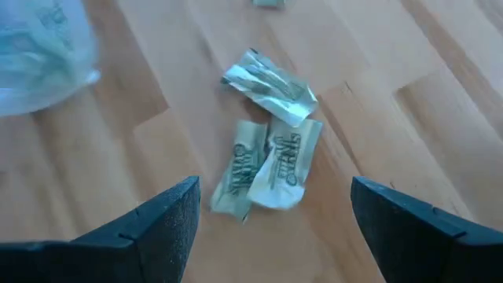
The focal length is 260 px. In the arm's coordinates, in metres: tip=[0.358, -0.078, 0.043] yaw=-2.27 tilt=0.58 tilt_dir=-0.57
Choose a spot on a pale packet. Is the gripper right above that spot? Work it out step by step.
Pale packet: at (231, 203)
Where the gripper would land: (279, 189)
Gap right in the image ≈ -0.029 m
Gap up in the image ≈ -0.009 m
Image right, in the arm's axes = (cos(yaw), sin(yaw)) = (cos(-2.27), sin(-2.27)) = (-0.644, -0.765)
Image up, in the arm's axes = (-sin(yaw), cos(yaw)) = (0.765, -0.644)
Move = gap right · image right + gap up · image up = -0.029 · (-0.644, -0.765) + (-0.009) · (0.765, -0.644) = (0.012, 0.028) m
Target = tip + move = (0.358, -0.078) + (0.012, 0.028) = (0.370, -0.050) m
Distance to move = √(0.012² + 0.028²) = 0.030 m
Lined up (within 0.02 m)? 0.030 ≥ 0.02, so no
